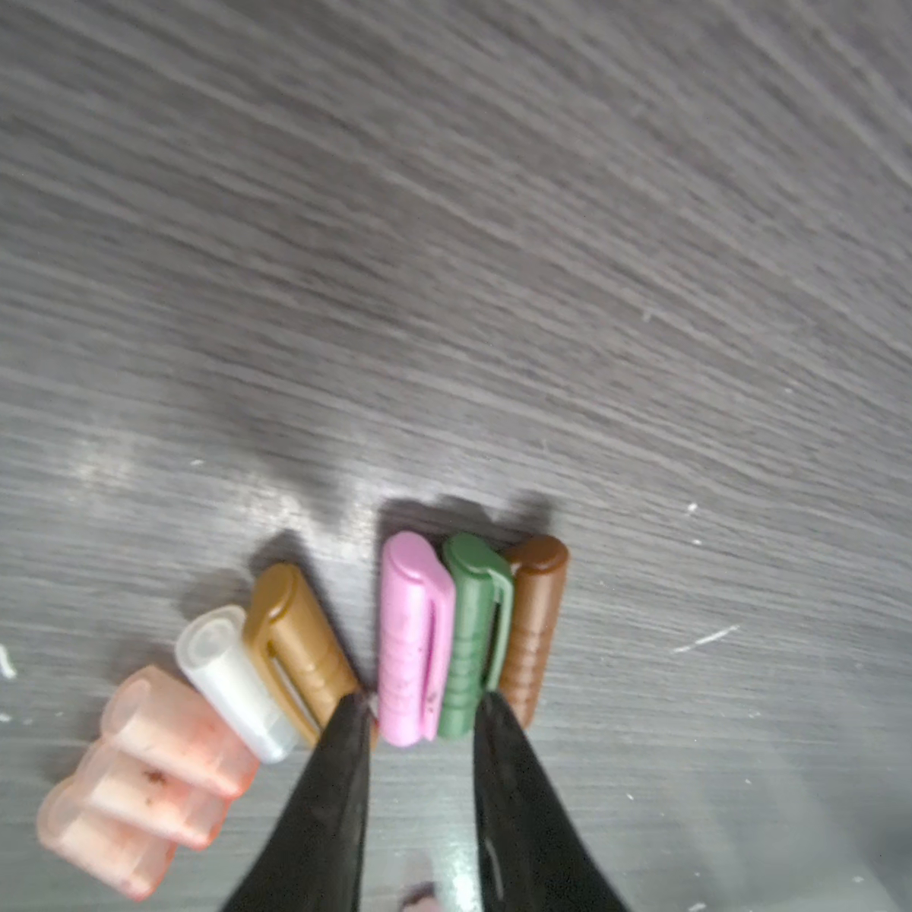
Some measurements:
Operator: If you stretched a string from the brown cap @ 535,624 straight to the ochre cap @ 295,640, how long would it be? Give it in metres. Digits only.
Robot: 0.056
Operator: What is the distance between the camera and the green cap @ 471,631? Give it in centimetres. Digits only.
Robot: 11.8
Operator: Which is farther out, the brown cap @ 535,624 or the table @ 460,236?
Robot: brown cap
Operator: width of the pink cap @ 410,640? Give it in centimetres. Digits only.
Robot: 1.7
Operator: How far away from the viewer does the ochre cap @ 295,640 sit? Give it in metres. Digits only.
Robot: 0.108
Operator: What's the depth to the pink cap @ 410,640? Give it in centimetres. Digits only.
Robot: 11.5
